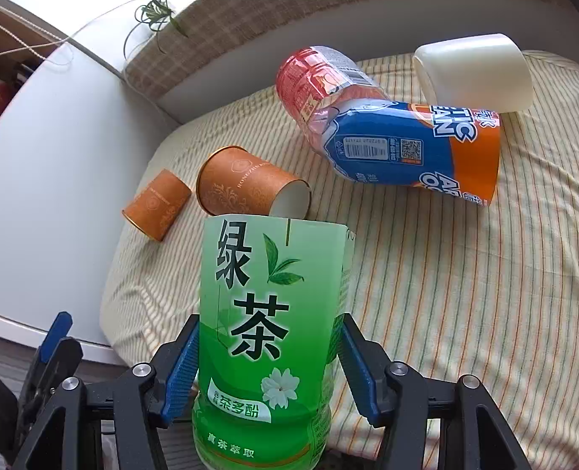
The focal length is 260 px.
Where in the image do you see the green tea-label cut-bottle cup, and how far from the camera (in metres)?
[271, 338], 0.077 metres

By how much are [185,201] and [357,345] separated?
30.7cm

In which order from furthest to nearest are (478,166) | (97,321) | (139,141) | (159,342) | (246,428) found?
(139,141), (97,321), (159,342), (478,166), (246,428)

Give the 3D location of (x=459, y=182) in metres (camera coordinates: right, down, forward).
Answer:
(0.101, -0.032, 0.129)

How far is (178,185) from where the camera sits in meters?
0.308

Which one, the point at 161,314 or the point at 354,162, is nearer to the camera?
the point at 354,162

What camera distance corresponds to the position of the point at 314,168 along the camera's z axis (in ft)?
0.792

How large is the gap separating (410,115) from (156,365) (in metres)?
0.179

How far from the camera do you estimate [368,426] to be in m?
0.124

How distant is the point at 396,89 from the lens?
23.1cm

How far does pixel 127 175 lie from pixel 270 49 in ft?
1.385

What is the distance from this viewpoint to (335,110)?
6.59 inches

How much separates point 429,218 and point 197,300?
222mm

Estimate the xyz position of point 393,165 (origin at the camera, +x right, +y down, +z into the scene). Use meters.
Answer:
(0.066, -0.044, 0.151)

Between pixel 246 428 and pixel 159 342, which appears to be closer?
pixel 246 428

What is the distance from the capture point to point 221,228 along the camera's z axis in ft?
0.288

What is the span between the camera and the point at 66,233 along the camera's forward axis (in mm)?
397

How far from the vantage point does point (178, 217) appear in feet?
1.085
